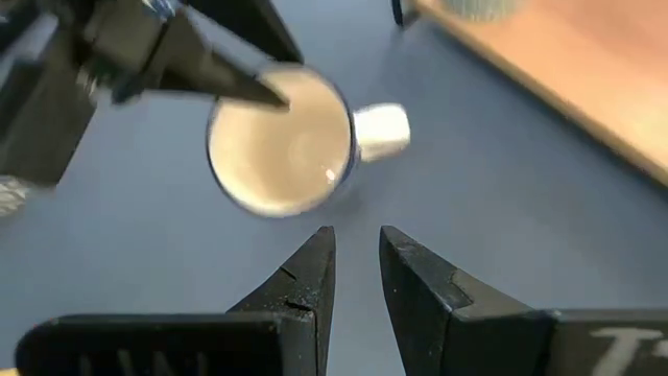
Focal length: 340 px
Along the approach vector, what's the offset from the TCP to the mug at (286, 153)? around 0.101 meters
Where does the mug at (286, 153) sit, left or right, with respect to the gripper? left
